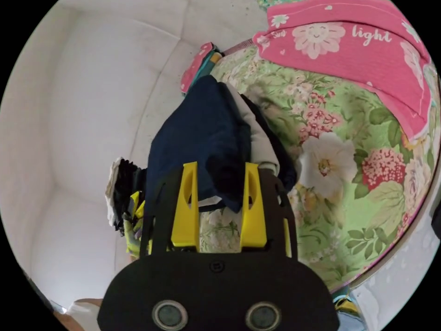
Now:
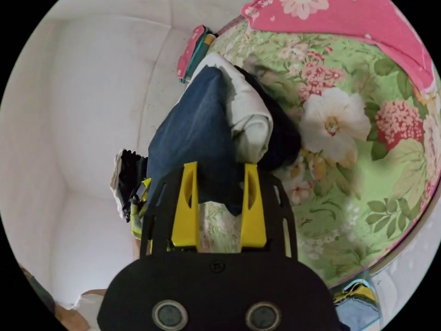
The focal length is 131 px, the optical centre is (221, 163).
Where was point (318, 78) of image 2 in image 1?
[318, 120]
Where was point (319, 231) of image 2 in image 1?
[306, 253]
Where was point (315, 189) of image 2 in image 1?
[304, 218]
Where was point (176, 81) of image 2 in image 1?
[178, 95]
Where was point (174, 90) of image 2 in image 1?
[175, 103]
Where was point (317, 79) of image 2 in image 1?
[316, 122]
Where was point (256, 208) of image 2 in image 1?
on the gripper
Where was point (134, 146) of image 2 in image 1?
[128, 154]
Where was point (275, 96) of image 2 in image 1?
[277, 131]
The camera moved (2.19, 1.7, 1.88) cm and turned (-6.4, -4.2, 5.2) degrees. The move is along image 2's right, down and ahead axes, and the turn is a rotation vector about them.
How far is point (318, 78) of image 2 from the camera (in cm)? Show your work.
Match in image 1: (318, 120)
Lens distortion: too large to triangulate
Estimated depth ≈ 11.9 cm
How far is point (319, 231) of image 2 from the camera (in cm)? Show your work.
Match in image 1: (306, 253)
Lens distortion: too large to triangulate
Estimated depth ≈ 10.6 cm
